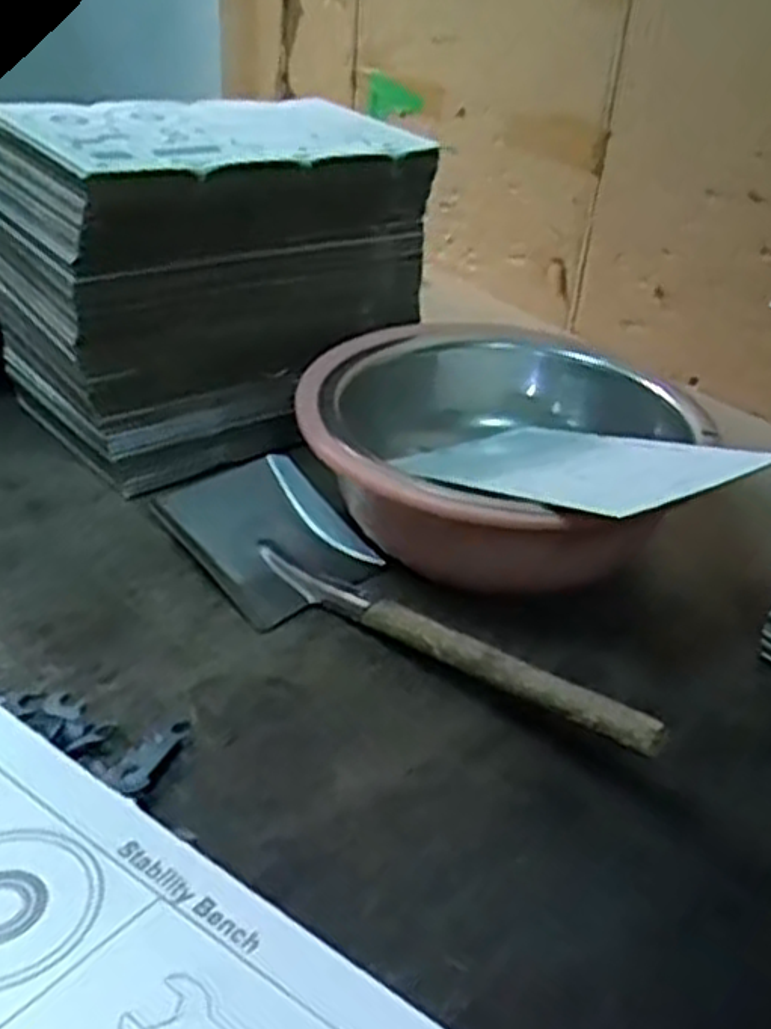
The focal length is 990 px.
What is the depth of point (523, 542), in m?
0.85
